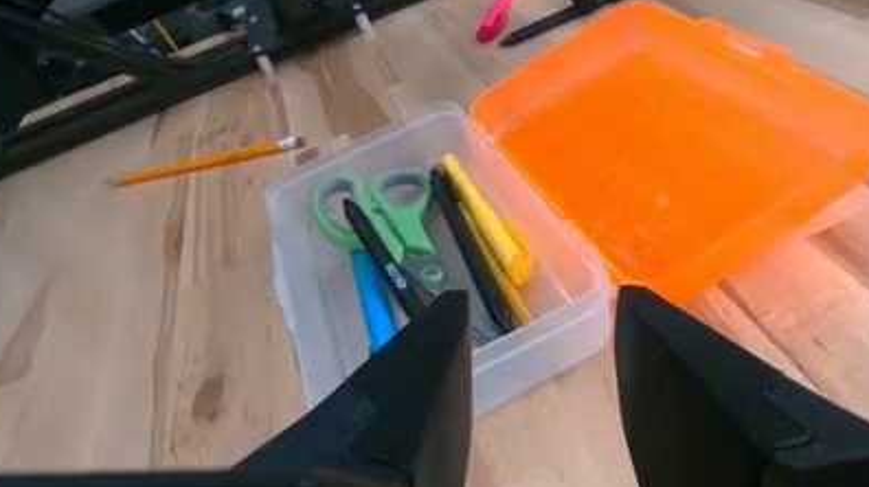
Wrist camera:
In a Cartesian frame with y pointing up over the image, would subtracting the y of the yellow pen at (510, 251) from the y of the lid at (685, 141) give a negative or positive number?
positive
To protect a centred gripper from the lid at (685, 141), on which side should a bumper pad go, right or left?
right
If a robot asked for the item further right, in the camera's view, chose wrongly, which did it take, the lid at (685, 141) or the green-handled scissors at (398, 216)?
the green-handled scissors
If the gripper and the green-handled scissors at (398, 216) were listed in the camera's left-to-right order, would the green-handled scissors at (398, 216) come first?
yes
